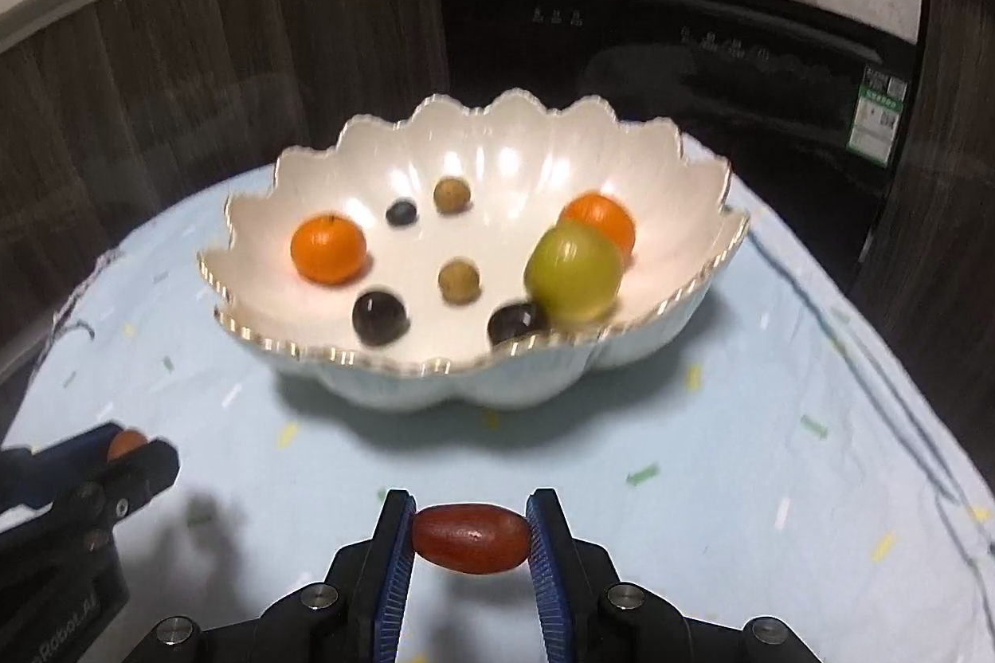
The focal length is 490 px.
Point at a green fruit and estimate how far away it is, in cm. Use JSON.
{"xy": [575, 266], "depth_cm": 21.3}
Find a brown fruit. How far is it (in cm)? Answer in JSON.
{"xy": [460, 536], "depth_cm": 10.9}
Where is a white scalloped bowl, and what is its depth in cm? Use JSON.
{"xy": [526, 158], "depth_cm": 33.1}
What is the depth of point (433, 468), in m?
0.201
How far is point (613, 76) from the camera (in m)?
0.465
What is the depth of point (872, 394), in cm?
19.0
